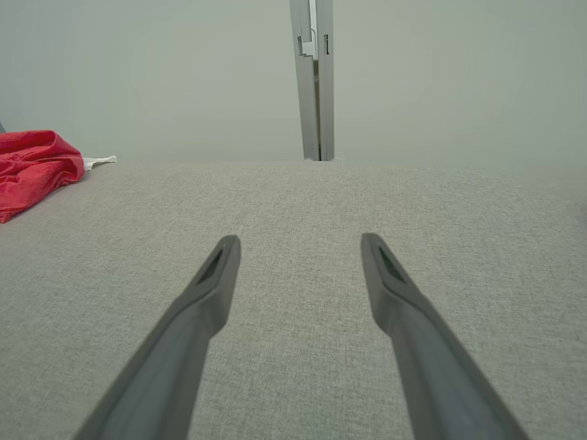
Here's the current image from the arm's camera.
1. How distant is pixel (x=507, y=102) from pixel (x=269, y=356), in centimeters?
About 66.2cm
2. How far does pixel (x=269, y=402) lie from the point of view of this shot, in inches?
About 6.5in
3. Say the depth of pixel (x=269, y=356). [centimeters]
About 18.5cm
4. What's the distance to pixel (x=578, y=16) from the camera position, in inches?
About 19.0in
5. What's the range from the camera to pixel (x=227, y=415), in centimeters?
About 16.1cm
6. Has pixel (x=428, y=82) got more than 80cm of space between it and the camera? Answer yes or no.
No
